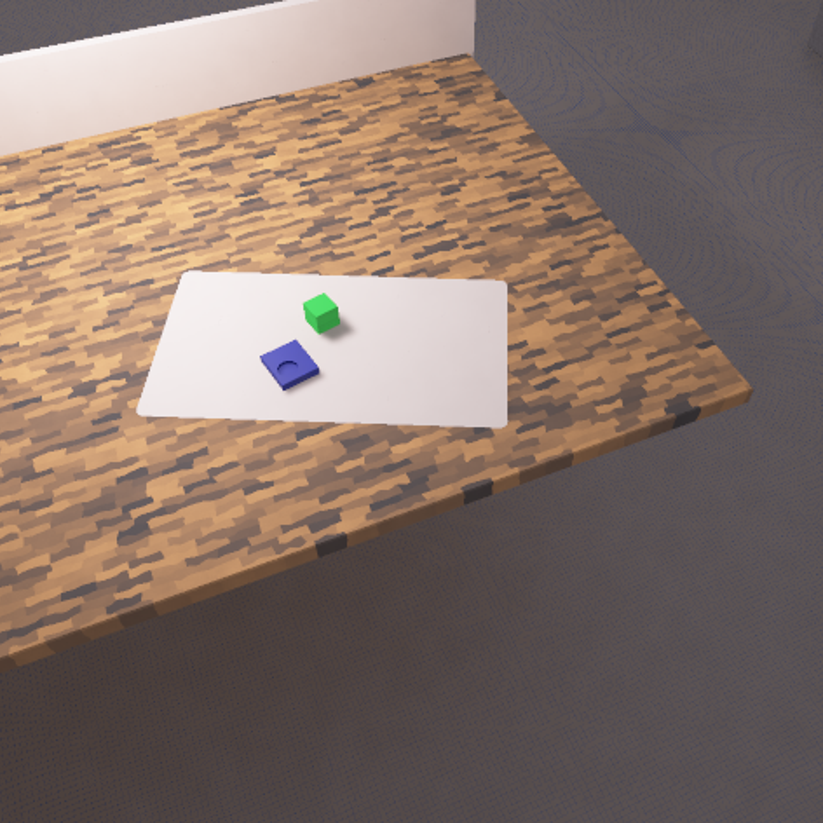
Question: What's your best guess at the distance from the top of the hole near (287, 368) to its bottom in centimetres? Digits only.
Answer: 0.5

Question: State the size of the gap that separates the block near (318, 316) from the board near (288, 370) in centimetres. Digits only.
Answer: 3.3

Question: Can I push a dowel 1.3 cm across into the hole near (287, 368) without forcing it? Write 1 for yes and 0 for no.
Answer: 1

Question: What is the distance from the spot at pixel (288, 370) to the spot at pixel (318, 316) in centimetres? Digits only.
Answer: 8.5

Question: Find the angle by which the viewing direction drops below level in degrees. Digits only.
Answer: 51

